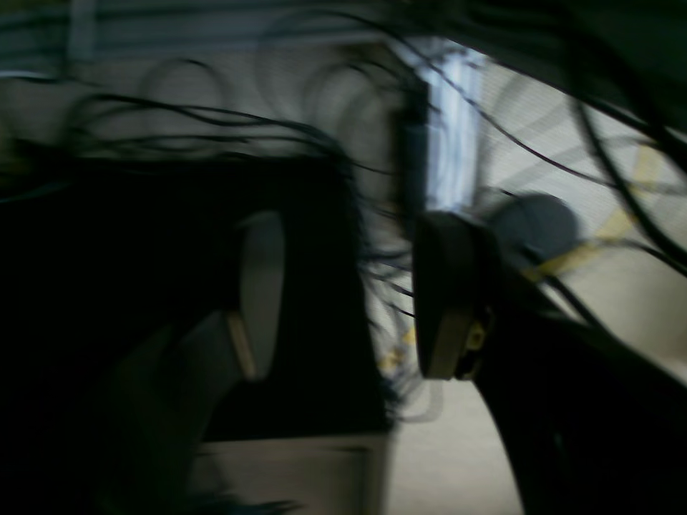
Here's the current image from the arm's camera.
distance from camera to the point at (x=507, y=159)	679mm
lens-to-point at (x=458, y=116) distance	598mm
the point at (x=413, y=128) to the point at (x=458, y=116) straight line	73mm
farther object (the point at (x=535, y=252) | the point at (x=413, y=128))	the point at (x=535, y=252)
